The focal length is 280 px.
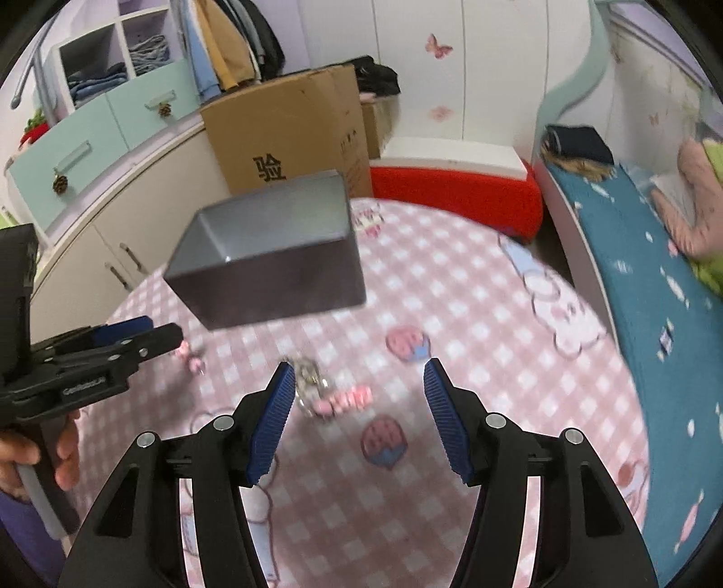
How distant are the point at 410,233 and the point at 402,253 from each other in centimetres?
2.9

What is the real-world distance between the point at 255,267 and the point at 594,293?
0.822 metres

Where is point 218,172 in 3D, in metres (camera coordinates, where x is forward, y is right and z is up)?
(0.855, -0.501, 0.473)

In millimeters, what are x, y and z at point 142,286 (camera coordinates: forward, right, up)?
(283, -275, 20)

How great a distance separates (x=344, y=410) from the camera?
16.3 cm

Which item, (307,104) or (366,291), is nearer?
(366,291)

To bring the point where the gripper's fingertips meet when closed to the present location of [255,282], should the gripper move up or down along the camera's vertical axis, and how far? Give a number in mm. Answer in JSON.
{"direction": "up", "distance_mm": 49}

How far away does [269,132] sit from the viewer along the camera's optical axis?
0.687 m

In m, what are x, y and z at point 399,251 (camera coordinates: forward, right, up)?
(0.244, 0.039, 0.045)

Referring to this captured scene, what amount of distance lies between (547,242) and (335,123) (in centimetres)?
117.6

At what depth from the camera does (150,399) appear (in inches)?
7.18

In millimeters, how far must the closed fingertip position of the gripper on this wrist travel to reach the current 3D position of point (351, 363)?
55

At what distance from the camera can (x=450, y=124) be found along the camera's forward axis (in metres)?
1.127

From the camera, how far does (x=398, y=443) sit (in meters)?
0.146

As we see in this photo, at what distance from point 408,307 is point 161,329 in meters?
0.178

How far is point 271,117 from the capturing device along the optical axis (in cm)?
64.4

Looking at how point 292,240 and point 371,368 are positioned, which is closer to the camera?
point 371,368

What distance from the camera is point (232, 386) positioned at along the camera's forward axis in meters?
0.184

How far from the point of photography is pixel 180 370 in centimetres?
19.8

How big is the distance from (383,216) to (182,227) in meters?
0.784

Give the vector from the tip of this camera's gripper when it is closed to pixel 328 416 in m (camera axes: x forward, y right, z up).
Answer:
(0.033, -0.018, -0.034)

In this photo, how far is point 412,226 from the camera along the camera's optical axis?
263 mm

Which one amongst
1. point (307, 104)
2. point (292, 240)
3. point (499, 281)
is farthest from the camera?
point (307, 104)

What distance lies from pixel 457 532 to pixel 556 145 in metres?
1.300

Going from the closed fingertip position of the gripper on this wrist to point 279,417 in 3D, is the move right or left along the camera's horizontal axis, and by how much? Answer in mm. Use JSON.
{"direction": "left", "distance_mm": 29}

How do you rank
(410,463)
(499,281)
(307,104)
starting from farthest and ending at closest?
(307,104) > (499,281) > (410,463)

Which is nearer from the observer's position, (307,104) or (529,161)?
(307,104)
